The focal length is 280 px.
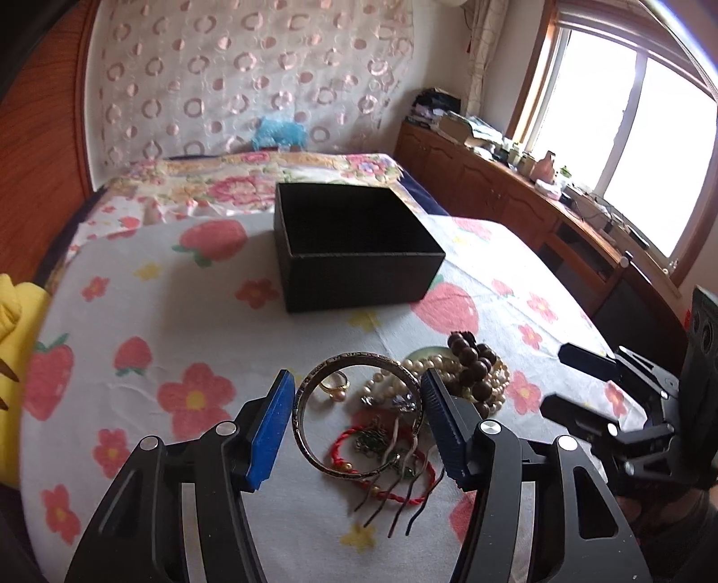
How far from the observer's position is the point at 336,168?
122.6 cm

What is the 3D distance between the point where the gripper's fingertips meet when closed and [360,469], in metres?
0.066

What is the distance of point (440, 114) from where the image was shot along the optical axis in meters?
1.654

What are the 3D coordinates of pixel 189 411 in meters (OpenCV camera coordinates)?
(-0.107, 0.068, 0.142)

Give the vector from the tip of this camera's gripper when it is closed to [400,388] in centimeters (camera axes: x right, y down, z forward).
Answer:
(2.7, 1.9, 3.9)

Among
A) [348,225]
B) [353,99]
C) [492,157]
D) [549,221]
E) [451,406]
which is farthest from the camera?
[353,99]

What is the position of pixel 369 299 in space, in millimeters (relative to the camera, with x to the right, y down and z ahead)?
(9, -5, 231)

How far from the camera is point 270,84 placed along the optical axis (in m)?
1.391

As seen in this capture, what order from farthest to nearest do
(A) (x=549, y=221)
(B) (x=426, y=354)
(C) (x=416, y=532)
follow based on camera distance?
(A) (x=549, y=221)
(B) (x=426, y=354)
(C) (x=416, y=532)

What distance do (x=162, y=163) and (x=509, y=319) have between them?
1444 mm

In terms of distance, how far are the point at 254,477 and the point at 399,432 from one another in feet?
0.368

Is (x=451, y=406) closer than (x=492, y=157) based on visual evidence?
Yes

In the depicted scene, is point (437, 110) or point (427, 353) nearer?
point (427, 353)

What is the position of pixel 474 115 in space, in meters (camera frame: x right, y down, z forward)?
(0.901, -1.476, 1.633)

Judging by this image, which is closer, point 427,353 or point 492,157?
point 427,353

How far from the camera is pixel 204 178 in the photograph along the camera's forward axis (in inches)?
37.41

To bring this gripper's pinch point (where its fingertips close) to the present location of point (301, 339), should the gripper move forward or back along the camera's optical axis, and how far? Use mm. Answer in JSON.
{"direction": "forward", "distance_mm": 71}

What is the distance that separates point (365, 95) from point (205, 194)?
1.526 m

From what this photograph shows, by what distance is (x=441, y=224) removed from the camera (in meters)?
0.390

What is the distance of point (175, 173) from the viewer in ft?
3.031

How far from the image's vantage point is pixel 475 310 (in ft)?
0.887

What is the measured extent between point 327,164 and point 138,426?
1.347 meters

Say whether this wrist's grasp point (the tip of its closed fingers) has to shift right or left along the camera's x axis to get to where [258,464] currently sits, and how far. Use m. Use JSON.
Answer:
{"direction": "left", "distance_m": 0.030}

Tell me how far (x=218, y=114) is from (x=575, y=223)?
2.228m

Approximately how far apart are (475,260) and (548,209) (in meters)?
1.142

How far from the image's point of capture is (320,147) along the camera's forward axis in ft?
6.120

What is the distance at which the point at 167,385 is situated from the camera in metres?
0.148
